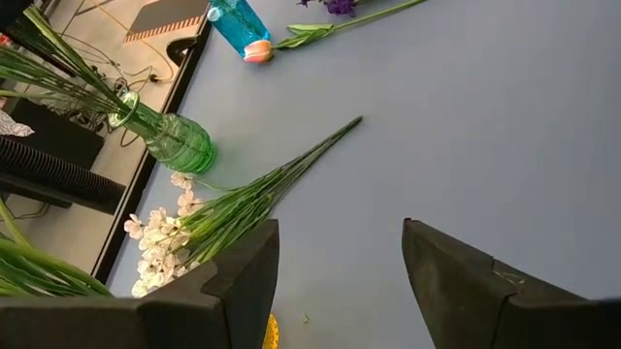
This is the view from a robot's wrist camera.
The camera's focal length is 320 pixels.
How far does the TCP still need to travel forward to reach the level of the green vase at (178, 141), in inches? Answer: Around 11.9 in to go.
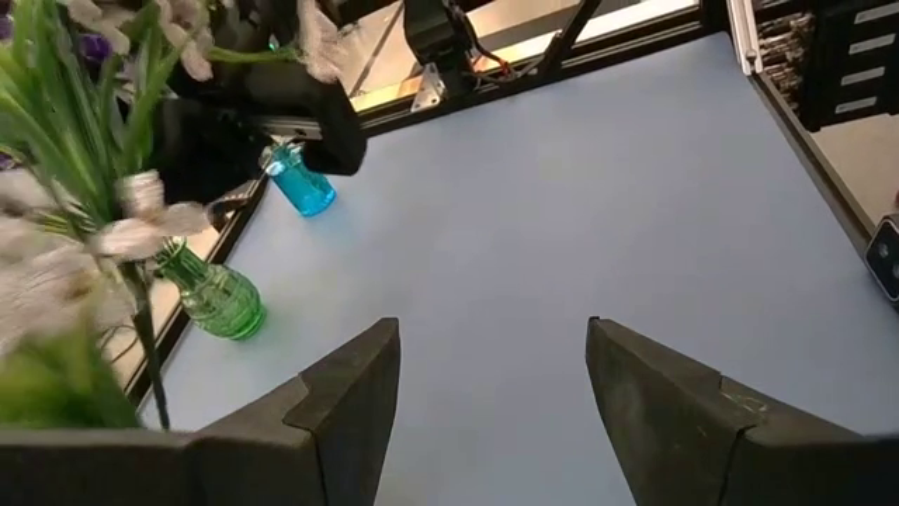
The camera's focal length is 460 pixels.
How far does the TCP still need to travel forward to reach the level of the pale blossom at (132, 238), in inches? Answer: Around 3.5 in to go.
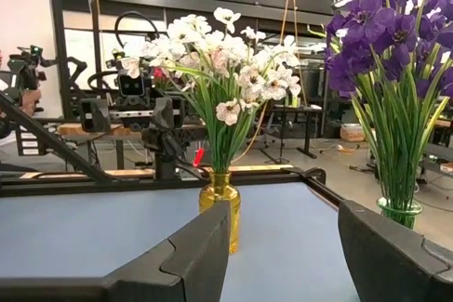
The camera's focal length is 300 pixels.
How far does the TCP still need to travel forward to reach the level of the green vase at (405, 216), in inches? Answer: Around 7.5 in to go.
